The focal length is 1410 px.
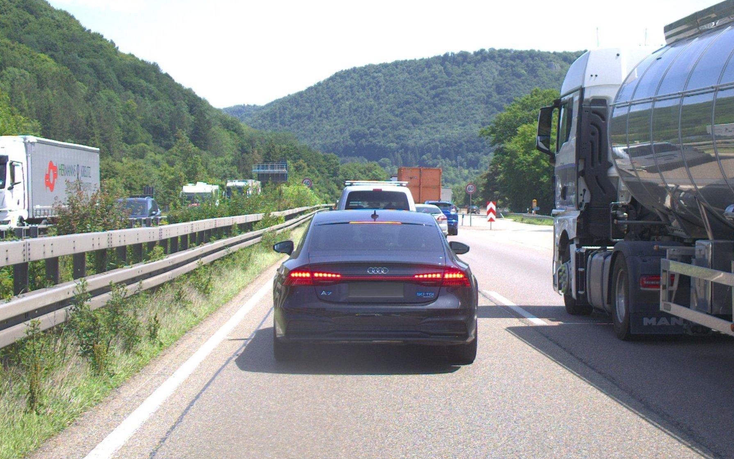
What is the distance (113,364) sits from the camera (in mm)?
10959

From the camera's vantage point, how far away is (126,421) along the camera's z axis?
972cm

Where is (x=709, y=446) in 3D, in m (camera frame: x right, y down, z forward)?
(2.15, 1.36, 8.87)

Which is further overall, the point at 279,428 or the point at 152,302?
the point at 152,302

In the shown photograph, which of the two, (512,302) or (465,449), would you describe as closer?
(465,449)

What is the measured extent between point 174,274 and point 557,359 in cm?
647

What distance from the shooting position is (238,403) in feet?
34.5

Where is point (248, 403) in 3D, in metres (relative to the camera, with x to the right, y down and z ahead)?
(-0.88, 1.29, 10.49)

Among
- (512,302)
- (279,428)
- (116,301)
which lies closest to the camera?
(279,428)

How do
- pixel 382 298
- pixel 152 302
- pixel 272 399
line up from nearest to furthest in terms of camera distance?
pixel 272 399 → pixel 382 298 → pixel 152 302

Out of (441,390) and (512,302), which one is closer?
(441,390)

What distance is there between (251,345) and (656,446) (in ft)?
21.8

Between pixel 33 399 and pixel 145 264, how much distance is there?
29.2 feet

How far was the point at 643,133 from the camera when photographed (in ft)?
50.6

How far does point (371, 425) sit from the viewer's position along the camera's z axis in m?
9.64

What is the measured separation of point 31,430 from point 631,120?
971cm

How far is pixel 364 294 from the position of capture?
11.4 metres

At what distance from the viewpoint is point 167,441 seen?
29.4 ft

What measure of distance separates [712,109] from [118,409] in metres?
5.99

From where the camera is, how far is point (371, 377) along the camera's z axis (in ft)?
40.0

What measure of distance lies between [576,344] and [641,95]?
282cm

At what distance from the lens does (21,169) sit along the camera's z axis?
4999cm

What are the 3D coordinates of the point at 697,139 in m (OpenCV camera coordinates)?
(3.06, -0.82, 13.04)
